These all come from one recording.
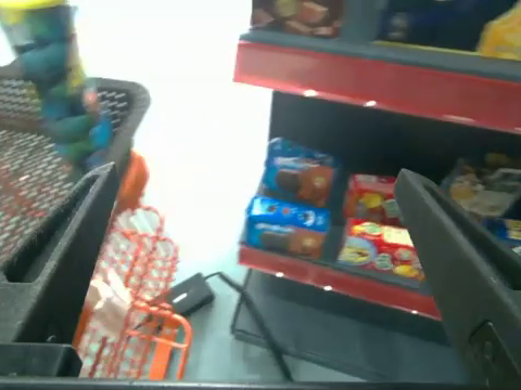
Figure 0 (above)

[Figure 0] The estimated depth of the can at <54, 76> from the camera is 9.8 in.
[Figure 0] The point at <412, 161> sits 25.1 in from the camera.
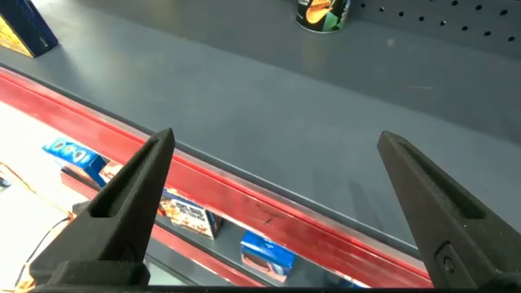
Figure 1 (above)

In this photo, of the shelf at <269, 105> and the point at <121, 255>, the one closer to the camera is the point at <121, 255>.
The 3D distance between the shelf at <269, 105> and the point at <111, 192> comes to 7.2 in.
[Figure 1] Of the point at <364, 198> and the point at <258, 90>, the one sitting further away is the point at <258, 90>.
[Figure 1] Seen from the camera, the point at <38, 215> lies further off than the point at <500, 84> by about 33.7 in.
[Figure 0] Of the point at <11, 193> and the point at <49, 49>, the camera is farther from the point at <11, 193>.
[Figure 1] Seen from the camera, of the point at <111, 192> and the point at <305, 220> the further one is the point at <305, 220>.
